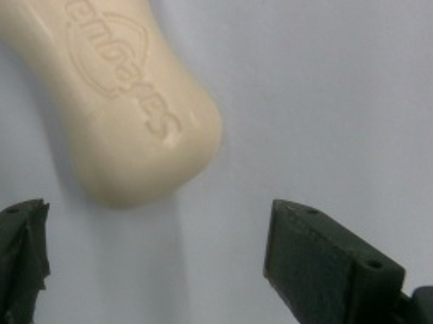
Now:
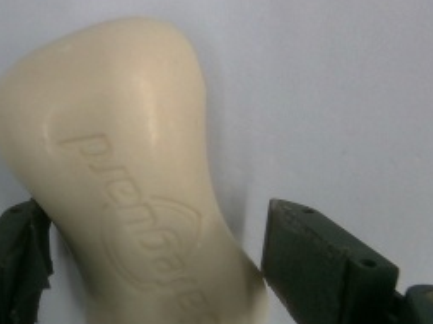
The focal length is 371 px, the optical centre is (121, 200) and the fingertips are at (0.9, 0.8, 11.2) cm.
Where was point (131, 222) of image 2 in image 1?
[91, 37]
